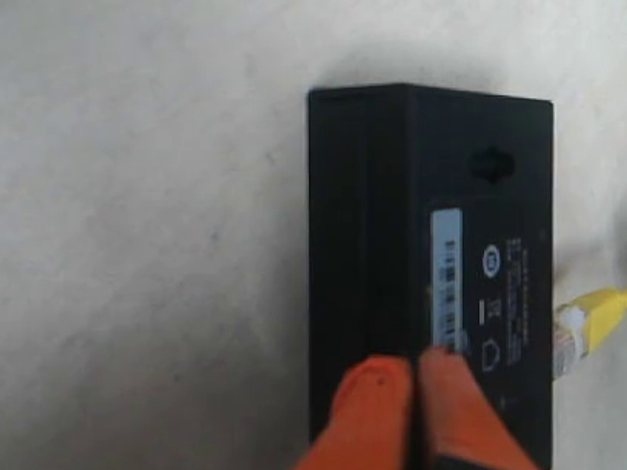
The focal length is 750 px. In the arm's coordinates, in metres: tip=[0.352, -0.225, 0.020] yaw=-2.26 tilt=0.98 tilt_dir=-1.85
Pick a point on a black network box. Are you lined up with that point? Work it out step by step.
Black network box: at (429, 237)
Going straight down, the gripper lands at: (296, 376)
Gap right in the picture ≈ 0.005 m
Gap up in the picture ≈ 0.026 m
Picture right, in the arm's axes = (cos(yaw), sin(yaw)) = (cos(-2.26), sin(-2.26)) = (-0.636, -0.772)
Picture up, in the arm's axes = (-sin(yaw), cos(yaw)) = (0.772, -0.636)
Move = gap right × picture right + gap up × picture up = 0.005 × (-0.636, -0.772) + 0.026 × (0.772, -0.636) = (0.017, -0.020) m
New position = tip + move = (0.352, -0.225) + (0.017, -0.020) = (0.369, -0.245) m
Distance to move = √(0.017² + (-0.020)²) = 0.026 m
Lined up (within 0.02 m)? 0.026 ≥ 0.02, so no
